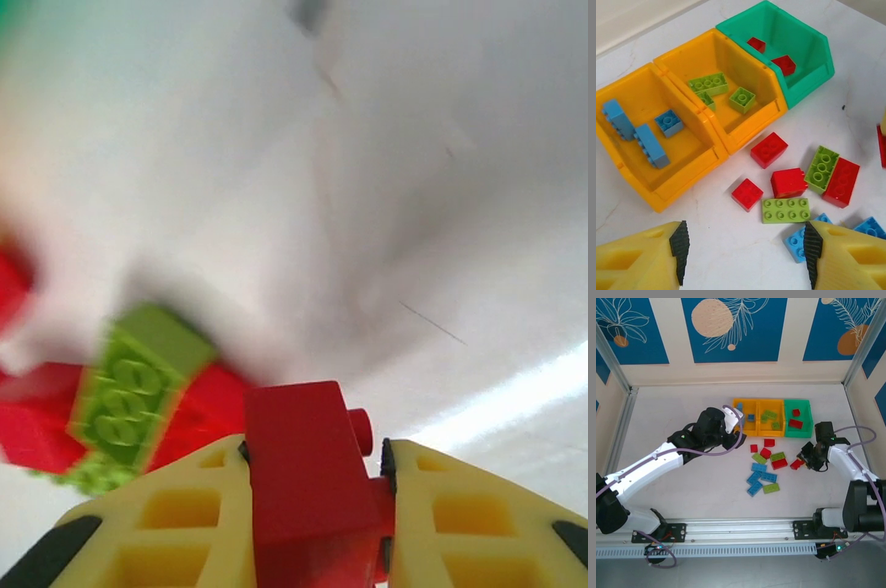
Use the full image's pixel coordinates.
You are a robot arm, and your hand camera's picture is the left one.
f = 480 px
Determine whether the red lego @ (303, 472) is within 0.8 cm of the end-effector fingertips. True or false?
false
